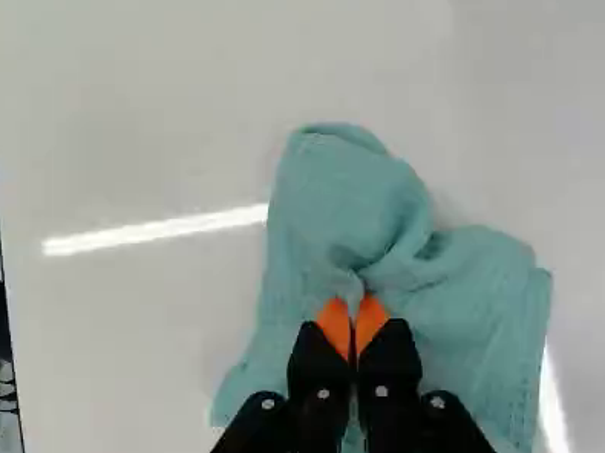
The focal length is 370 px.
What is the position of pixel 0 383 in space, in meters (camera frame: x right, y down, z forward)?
(-0.841, 0.444, 1.104)

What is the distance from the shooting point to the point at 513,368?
0.609ft

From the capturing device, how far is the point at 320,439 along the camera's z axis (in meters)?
0.108

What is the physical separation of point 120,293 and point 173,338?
0.045 meters

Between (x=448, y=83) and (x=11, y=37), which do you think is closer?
(x=448, y=83)

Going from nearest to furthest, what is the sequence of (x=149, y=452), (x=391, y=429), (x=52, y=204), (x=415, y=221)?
1. (x=391, y=429)
2. (x=415, y=221)
3. (x=149, y=452)
4. (x=52, y=204)

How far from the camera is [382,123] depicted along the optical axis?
239mm

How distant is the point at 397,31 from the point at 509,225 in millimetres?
149

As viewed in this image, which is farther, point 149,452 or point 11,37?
point 11,37

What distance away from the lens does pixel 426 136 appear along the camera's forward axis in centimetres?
23.4

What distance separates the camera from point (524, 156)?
8.80 inches

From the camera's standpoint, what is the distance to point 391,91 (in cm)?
24.1

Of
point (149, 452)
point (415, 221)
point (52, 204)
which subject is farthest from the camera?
point (52, 204)

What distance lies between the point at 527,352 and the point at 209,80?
0.260 m

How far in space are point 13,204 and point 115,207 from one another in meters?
0.067

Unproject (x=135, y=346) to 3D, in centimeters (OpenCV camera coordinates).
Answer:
(-10.3, 7.6, 24.0)

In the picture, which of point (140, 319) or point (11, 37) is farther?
point (11, 37)

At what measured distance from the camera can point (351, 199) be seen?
206mm

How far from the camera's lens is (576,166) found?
0.218 meters

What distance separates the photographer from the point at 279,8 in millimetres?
258

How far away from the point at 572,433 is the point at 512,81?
0.747 ft

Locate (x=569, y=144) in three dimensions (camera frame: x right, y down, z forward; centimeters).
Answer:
(17.4, -5.4, 22.0)

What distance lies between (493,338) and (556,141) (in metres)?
0.137
